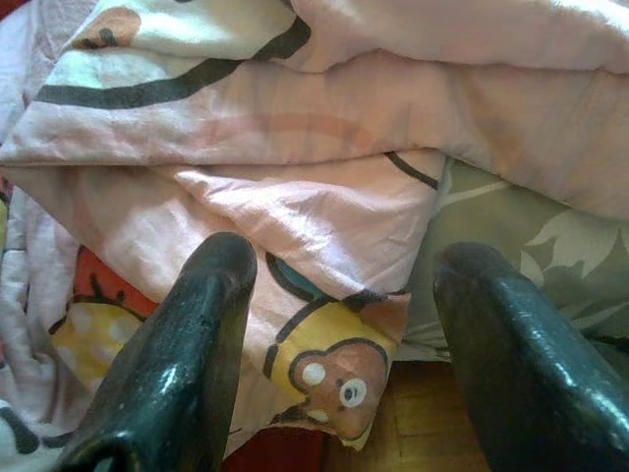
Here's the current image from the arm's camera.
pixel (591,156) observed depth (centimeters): 16.8
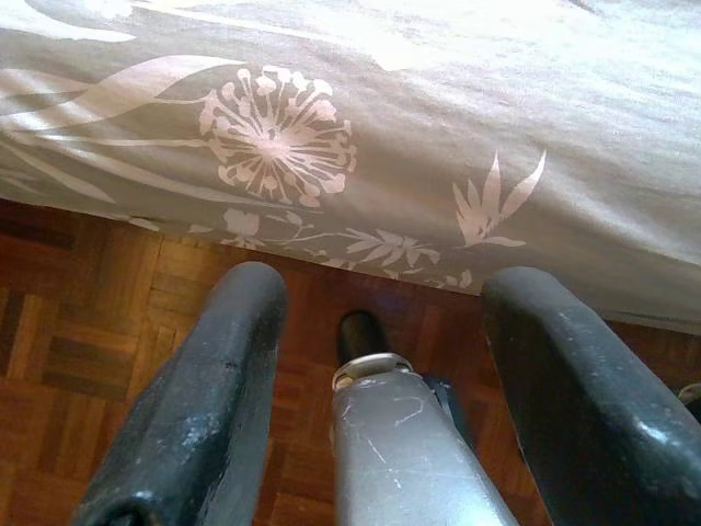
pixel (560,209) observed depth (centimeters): 23.7
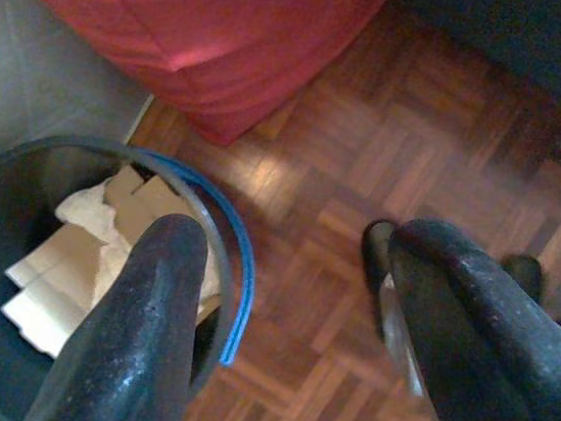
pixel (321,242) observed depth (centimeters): 64.0
